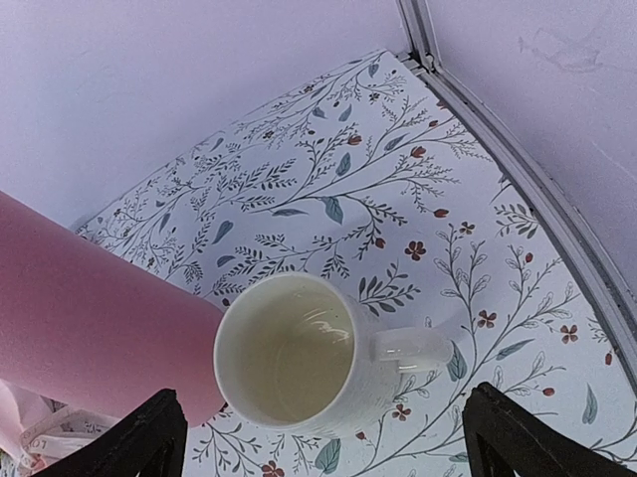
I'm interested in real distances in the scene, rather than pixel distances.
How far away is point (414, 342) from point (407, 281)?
0.10 metres

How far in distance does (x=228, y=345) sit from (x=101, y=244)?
1.368ft

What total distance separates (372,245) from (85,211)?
0.54 m

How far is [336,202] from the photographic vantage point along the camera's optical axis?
31.9 cm

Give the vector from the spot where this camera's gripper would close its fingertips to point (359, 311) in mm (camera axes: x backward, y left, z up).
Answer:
(-79, -19, 13)

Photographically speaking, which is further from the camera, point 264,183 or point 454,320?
point 264,183

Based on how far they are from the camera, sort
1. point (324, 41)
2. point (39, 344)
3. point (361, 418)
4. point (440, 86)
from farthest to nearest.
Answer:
point (324, 41) → point (440, 86) → point (361, 418) → point (39, 344)

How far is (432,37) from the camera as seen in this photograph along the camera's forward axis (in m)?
0.40

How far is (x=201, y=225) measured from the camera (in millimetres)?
384

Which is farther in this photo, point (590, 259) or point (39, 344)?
point (590, 259)

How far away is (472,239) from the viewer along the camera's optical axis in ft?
0.81

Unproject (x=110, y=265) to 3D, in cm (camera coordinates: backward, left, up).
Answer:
(-18.3, 13.0, -1.8)

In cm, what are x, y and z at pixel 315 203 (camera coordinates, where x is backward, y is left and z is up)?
(-32.9, 0.5, 3.2)

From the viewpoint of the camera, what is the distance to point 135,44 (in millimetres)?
341

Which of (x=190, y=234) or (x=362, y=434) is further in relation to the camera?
(x=190, y=234)

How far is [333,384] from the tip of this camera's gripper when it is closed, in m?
0.14

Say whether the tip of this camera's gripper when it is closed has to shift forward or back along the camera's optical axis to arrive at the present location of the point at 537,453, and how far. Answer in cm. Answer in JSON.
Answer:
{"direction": "back", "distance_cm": 3.9}

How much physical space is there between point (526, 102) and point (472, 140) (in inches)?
2.77

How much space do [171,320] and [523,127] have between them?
365 millimetres

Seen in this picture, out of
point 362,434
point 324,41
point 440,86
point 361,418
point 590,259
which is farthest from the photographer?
point 324,41

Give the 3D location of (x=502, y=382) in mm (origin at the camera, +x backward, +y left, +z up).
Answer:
(-187, -120, -96)

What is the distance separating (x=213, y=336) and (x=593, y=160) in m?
0.33

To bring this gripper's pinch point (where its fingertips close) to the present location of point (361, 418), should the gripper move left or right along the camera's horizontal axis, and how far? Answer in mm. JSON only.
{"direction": "right", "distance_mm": 23}

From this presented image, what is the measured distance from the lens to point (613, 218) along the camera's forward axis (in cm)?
20.4

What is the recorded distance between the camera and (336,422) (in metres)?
0.16

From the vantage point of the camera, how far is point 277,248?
31.9 centimetres

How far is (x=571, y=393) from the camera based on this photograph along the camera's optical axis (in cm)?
16.1
